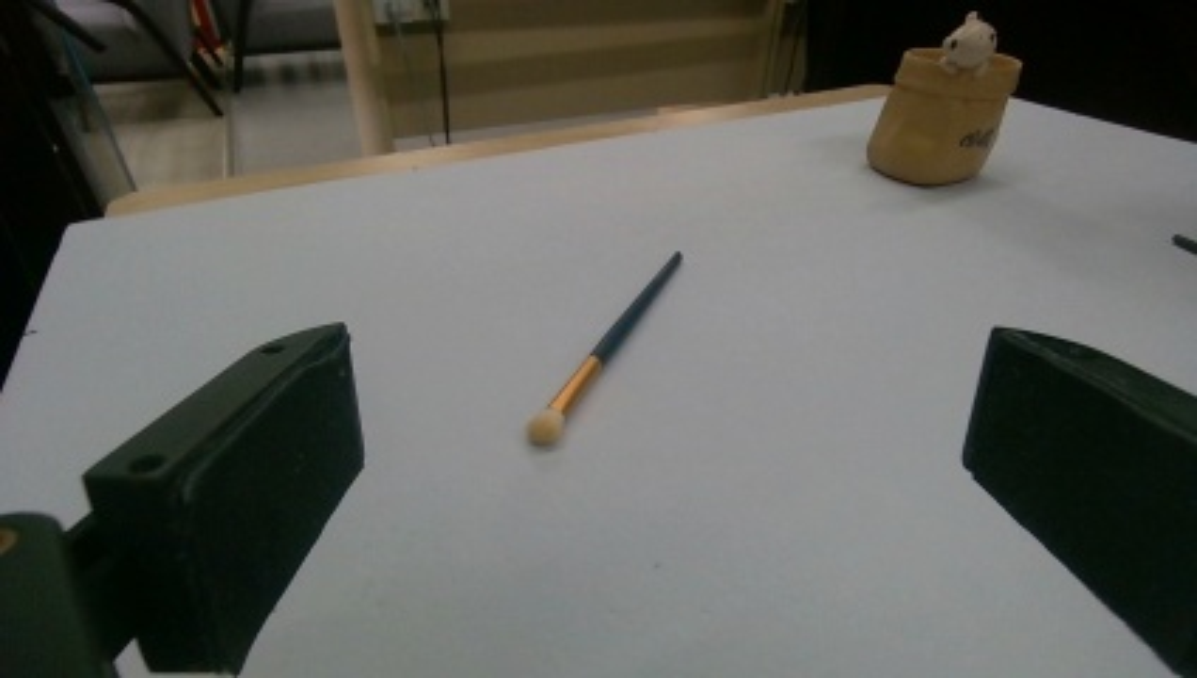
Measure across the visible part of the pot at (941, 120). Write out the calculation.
True span ≈ 7.5 cm
Edge pixels: (896, 80), (1000, 123)
Span in the image = √((1000 - 896)² + (123 - 80)²) = 113 px
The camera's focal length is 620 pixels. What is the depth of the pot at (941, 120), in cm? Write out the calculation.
Depth = focal length × true span / span in the image = 620 × 7.5 / 113 = 41.2 cm
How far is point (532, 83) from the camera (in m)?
1.64
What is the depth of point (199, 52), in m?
3.17
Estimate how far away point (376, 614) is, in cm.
16.7
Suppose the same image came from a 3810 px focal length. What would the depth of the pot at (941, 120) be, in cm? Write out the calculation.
Depth = focal length × true span / span in the image = 3810 × 7.5 / 113 = 252.9 cm
